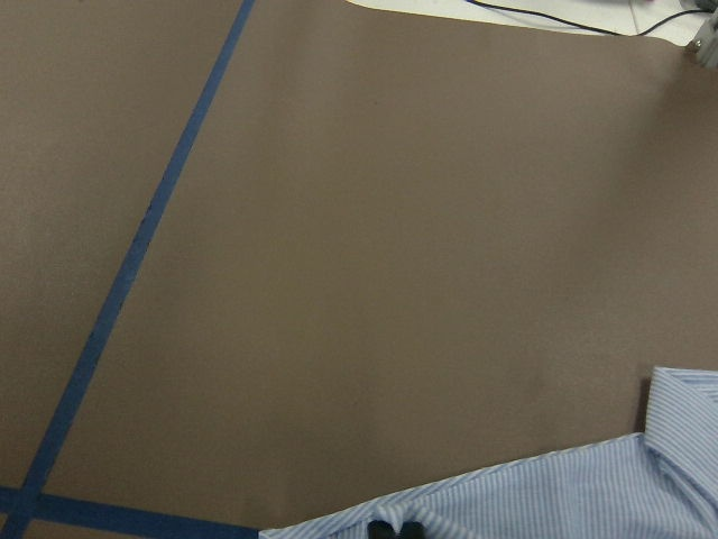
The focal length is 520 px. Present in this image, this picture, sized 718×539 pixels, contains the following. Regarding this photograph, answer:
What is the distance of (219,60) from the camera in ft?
1.22

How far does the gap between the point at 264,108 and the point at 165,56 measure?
0.09 metres

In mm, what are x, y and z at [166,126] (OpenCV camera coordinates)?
(-124, -94, 335)

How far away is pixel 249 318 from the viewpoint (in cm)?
26.0

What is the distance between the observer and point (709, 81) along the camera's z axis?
365mm

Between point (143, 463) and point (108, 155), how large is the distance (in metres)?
0.19

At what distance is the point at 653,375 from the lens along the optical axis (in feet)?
0.80

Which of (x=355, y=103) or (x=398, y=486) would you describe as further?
(x=355, y=103)

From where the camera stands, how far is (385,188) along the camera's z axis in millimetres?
307

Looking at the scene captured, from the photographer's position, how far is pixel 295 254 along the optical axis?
0.921 feet

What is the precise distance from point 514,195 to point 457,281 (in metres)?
0.07

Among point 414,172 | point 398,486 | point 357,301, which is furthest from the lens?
point 414,172

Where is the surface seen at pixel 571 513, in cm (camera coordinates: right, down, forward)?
(8.6, 9.8, 21.1)

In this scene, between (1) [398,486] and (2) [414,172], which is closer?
(1) [398,486]

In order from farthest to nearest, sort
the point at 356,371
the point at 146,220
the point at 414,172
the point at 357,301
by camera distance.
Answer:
1. the point at 414,172
2. the point at 146,220
3. the point at 357,301
4. the point at 356,371

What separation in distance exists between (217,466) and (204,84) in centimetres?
25.5

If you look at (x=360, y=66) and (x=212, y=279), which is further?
(x=360, y=66)

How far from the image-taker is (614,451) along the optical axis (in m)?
0.22

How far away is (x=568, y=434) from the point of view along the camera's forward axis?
229mm

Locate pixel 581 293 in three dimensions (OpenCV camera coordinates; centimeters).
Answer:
(11.5, 1.1, 26.9)

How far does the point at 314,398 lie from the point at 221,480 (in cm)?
5.1

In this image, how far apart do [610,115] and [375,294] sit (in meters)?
0.21

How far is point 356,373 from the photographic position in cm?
24.4
